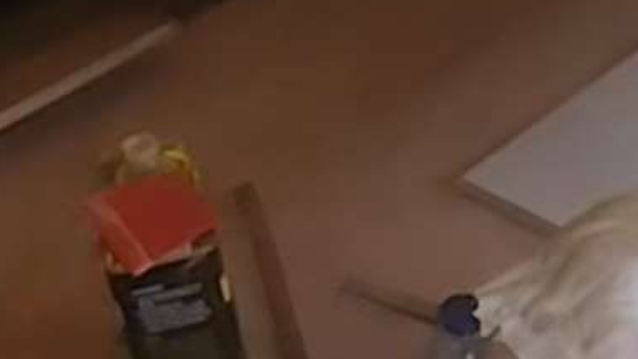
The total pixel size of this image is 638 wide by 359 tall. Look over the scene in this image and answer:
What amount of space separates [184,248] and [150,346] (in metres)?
0.098

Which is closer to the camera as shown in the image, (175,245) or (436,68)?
(175,245)

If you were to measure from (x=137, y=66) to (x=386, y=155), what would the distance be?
14.52 inches

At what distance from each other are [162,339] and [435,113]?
55.7cm

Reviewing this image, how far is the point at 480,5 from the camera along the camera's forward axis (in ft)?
5.327

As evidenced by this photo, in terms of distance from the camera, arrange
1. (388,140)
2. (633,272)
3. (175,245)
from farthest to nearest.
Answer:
(388,140) > (175,245) > (633,272)

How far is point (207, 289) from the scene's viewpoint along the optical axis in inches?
36.75

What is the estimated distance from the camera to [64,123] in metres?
1.505

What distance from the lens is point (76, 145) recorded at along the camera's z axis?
4.919 feet

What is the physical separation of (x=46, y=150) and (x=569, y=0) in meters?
0.686

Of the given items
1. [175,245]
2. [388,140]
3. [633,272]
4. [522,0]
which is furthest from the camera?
[522,0]

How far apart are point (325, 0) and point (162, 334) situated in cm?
80.0

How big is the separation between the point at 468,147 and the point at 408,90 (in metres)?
0.131

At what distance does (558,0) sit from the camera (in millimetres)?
1605

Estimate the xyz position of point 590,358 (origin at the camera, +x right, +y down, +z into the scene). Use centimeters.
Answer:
(17.6, 11.6, 79.1)

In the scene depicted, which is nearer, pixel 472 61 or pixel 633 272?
pixel 633 272

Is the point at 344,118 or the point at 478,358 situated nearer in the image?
the point at 478,358

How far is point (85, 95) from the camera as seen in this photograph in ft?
5.030

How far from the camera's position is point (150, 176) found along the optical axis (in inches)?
39.37

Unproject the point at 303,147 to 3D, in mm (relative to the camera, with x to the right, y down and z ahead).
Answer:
(-17, -37, 1432)

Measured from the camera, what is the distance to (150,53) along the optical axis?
1.582 m

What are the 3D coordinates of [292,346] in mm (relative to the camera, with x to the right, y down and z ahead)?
(-25, 153, 1138)

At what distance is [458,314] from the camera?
866 millimetres
